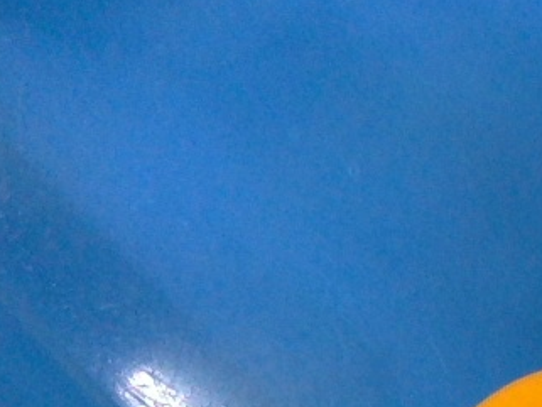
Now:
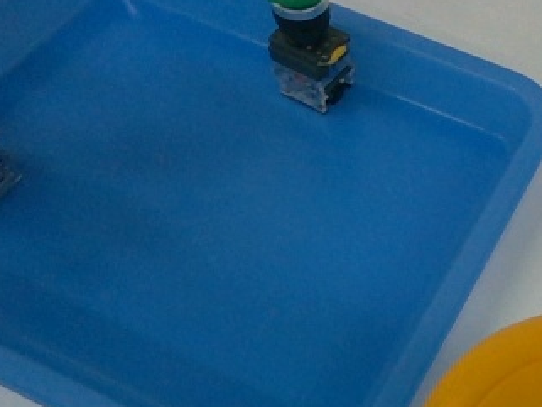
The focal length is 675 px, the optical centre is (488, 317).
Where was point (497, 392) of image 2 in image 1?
moved
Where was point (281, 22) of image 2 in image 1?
out of view
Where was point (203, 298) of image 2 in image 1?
[327, 253]
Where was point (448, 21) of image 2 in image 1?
out of view
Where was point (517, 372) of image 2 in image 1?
moved
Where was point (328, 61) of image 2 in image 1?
out of view
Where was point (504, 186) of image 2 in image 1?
out of view
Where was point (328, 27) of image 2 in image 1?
out of view
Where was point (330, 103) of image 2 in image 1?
out of view
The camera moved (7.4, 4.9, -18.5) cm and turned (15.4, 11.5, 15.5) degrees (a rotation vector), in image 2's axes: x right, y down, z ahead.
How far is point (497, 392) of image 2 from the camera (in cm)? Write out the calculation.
Match in image 1: it moved, so can't triangulate
Estimated depth ≈ 7.1 cm
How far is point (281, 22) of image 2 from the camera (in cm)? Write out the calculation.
Match in image 1: out of view, so can't triangulate
Estimated depth ≈ 34.0 cm
